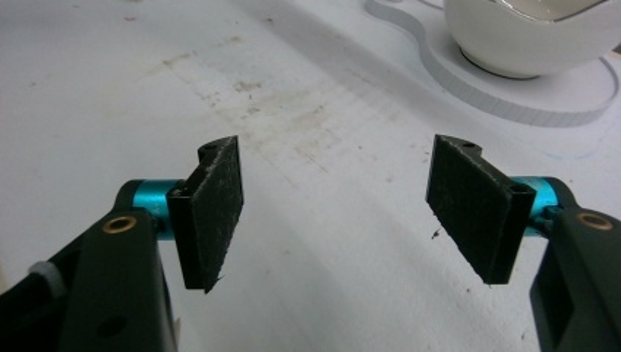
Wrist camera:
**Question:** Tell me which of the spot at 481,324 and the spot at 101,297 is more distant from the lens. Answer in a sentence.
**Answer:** Checking the spot at 481,324 against the spot at 101,297, the farther from the camera turns out to be the spot at 481,324.

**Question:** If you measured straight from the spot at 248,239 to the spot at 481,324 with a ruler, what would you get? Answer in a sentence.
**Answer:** The segment joining the spot at 248,239 and the spot at 481,324 has a length of 4.7 inches.

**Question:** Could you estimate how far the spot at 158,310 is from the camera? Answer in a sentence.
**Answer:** From where the picture was taken, the spot at 158,310 is about 2.0 inches away.

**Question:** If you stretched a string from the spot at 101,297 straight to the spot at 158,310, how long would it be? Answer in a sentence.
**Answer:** The 3D distance between the spot at 101,297 and the spot at 158,310 comes to 0.4 inches.

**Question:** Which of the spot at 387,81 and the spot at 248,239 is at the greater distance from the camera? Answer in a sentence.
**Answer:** Between the spot at 387,81 and the spot at 248,239, the more distant from the lens is the spot at 387,81.

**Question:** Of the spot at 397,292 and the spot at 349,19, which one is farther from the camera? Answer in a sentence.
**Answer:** Of the spot at 349,19 and the spot at 397,292, the camera is farther from the spot at 349,19.

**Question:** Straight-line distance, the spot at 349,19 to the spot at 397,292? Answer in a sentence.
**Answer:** The distance from the spot at 349,19 to the spot at 397,292 is 11.6 inches.

